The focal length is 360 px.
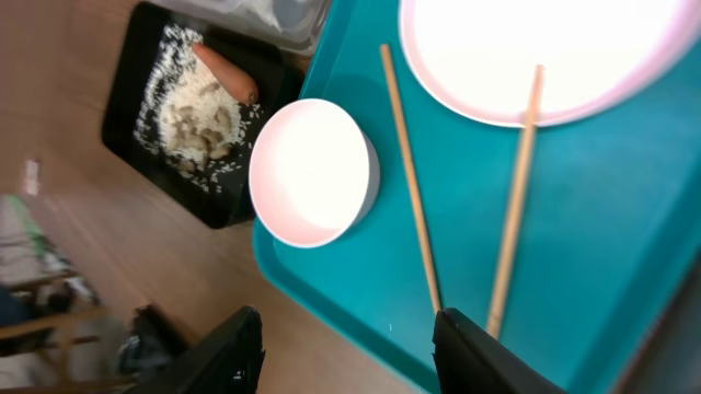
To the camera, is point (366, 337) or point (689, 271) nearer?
point (689, 271)

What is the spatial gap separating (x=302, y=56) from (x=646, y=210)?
30.3 cm

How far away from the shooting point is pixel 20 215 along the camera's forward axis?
26.65 inches

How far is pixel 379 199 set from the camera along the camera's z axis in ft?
1.001

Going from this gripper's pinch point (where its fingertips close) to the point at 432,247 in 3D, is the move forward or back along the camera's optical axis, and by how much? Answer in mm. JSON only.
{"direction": "forward", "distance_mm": 187}

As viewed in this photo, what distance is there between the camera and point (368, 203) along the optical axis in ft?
0.921

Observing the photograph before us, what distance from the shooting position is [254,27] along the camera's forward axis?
1.220 feet

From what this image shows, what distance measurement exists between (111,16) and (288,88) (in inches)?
15.56

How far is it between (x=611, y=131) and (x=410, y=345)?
212mm

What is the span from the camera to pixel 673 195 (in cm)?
21.1

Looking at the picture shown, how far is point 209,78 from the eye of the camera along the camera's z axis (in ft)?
1.331

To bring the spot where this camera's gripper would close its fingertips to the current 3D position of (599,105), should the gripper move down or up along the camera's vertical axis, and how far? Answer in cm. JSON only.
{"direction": "up", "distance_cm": 9.0}

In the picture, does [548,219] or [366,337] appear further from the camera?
[366,337]

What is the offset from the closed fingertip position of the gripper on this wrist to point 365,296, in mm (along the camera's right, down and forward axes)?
(16, 53, 215)

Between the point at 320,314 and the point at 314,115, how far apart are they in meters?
0.175

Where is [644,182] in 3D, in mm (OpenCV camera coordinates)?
(184, -8, 218)

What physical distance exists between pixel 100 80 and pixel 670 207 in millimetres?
689

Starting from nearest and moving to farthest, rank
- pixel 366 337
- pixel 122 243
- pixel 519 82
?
pixel 519 82, pixel 366 337, pixel 122 243

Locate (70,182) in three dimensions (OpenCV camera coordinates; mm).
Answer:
(-456, -22, 581)

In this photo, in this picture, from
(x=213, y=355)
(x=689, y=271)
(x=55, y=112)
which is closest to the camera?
(x=213, y=355)

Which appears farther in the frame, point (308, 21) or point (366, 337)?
point (308, 21)

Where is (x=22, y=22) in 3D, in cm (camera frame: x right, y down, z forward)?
(-63.1, -33.7, 68.7)

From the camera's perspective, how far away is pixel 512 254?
0.238m

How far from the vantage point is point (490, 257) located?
26.0cm

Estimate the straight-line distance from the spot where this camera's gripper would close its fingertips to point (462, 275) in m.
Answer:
0.198

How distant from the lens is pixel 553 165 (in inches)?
9.52

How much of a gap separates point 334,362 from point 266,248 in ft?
0.414
